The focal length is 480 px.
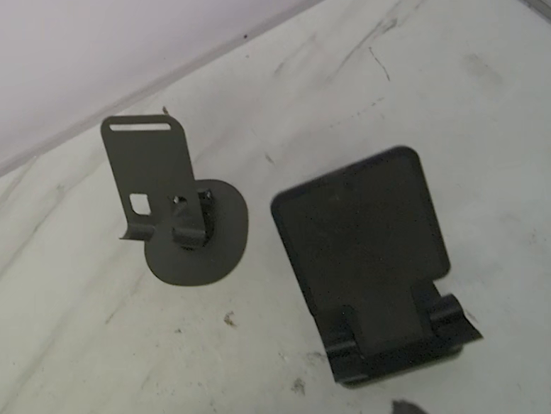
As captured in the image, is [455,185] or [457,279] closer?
[457,279]

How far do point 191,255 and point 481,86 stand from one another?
23.2 cm

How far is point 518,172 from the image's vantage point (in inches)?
13.51

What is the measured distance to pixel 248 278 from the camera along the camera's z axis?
34.3 cm

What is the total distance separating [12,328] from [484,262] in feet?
1.095

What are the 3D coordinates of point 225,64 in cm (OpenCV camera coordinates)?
(-4.8, -12.4, 43.8)

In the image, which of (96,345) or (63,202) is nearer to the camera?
(96,345)

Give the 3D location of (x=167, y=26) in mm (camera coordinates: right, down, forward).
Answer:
(-102, -160, 431)

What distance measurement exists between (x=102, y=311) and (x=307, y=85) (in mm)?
235

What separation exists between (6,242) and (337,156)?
11.59 inches

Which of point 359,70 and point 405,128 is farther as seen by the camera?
point 359,70

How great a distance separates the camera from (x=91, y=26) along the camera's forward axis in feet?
1.298

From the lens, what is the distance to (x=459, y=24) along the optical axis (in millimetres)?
404

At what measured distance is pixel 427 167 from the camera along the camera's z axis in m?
0.355

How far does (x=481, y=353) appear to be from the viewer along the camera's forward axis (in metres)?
0.302

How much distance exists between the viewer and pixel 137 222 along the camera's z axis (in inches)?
12.48

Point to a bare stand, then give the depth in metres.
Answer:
(174, 203), 0.306 metres

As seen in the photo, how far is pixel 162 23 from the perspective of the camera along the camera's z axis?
0.425 m
